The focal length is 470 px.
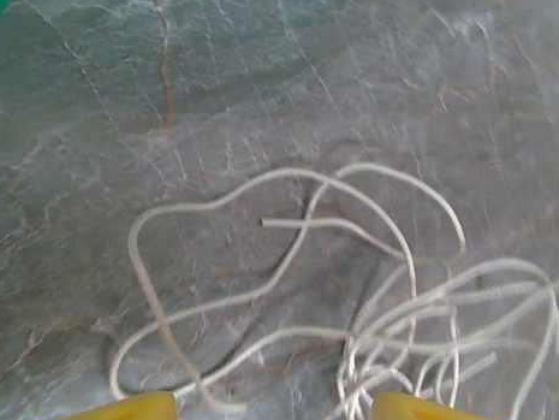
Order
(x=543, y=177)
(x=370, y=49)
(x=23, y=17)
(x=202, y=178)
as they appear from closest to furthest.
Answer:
(x=23, y=17) → (x=202, y=178) → (x=370, y=49) → (x=543, y=177)

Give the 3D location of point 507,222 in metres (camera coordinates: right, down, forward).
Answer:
(0.098, 0.005, 0.204)

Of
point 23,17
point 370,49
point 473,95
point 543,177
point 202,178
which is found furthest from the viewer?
point 543,177

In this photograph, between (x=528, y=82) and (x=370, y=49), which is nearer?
(x=370, y=49)

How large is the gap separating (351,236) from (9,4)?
115 mm

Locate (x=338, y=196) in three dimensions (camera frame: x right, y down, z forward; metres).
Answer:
(0.019, -0.004, 0.158)

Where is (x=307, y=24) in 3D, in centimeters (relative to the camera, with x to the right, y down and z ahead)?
(0.9, -5.8, 15.2)

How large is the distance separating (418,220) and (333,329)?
53 mm

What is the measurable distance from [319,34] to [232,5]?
0.100ft

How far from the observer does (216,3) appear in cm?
13.7

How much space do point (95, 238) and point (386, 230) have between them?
0.322ft

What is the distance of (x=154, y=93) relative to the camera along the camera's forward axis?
12.7 cm

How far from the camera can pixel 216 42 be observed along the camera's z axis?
0.448 feet

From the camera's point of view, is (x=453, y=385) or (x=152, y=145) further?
(x=453, y=385)

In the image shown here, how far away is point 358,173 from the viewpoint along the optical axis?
16.2 cm

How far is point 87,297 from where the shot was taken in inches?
4.59

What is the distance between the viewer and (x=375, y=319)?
16.5 centimetres

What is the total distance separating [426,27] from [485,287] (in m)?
0.105

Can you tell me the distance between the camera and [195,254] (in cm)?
13.2

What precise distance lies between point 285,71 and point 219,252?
5.9cm

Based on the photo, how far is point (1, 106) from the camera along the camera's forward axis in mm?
108

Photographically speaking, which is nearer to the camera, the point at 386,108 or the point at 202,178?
the point at 202,178

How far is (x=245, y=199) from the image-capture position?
140mm
